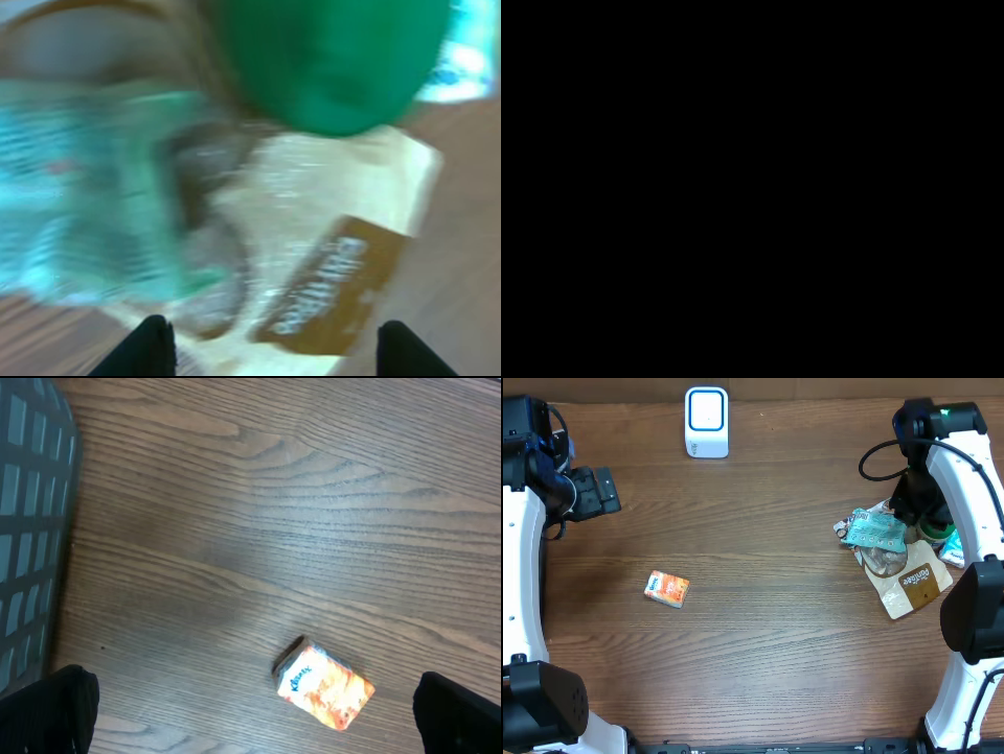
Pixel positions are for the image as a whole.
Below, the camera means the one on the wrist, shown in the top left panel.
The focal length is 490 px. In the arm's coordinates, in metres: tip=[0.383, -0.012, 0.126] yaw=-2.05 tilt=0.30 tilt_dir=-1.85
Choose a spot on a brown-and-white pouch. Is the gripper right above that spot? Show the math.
Brown-and-white pouch: at (328, 272)
Where the gripper would land: (221, 184)
Error right in the image ≈ 0.044 m
Error up in the image ≈ -0.047 m
Image right, in the arm's axes = (cos(yaw), sin(yaw)) = (cos(-2.05), sin(-2.05)) = (-0.461, -0.887)
Image up, in the arm's axes = (-sin(yaw), cos(yaw)) = (0.887, -0.461)
Move = error right × image right + error up × image up = 0.044 × (-0.461, -0.887) + (-0.047) × (0.887, -0.461) = (-0.062, -0.017) m
Target = tip + move = (0.383, -0.012) + (-0.062, -0.017) = (0.321, -0.029) m
Length of the move = √((-0.062)² + (-0.017)²) = 0.064 m
Lined up (within 0.02 m)? 0.064 ≥ 0.02, so no
